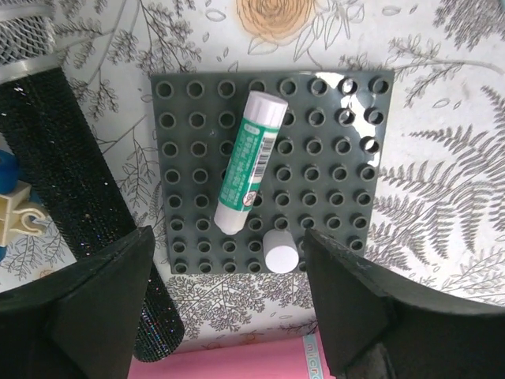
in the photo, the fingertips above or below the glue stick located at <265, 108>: below
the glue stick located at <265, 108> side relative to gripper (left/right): right
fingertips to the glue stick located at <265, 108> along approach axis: 5.1 cm
